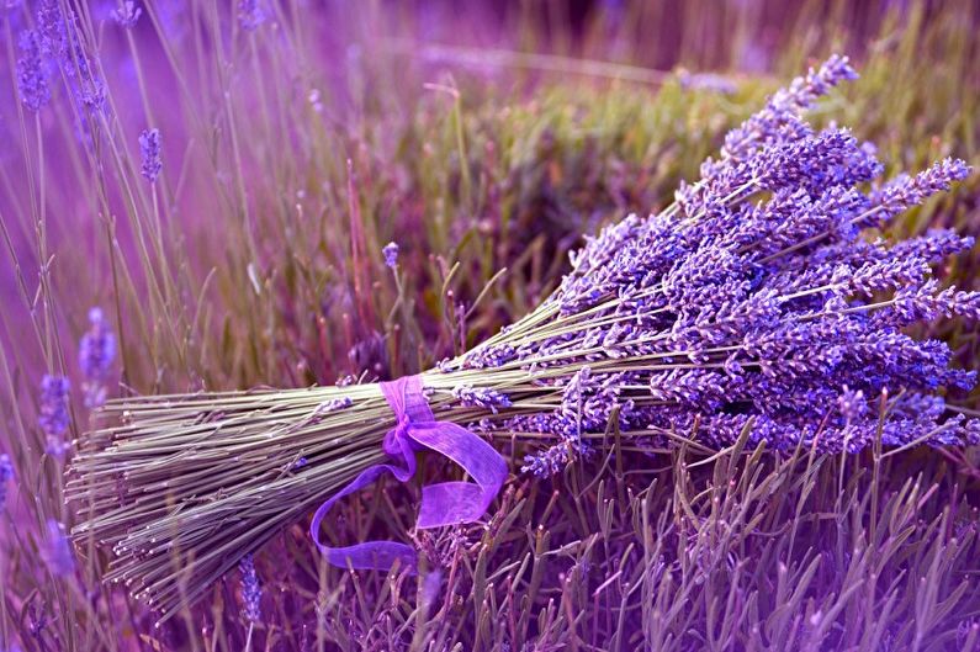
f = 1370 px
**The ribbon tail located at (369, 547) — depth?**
about 24 inches

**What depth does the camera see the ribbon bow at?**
about 24 inches

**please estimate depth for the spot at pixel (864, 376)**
about 23 inches

